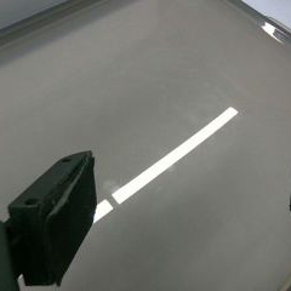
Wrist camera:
(1) I'm checking: the tray @ x=159, y=91 further than 410 millimetres from the camera? Write 1 for yes and 0 for no.
Solution: 0
(2) Under 65 millimetres from the camera, pixel x=284, y=98? Write 1 for yes and 0 for no.
Solution: 0
(3) Which is closer: pixel x=220, y=203, pixel x=206, y=58?
Solution: Pixel x=220, y=203
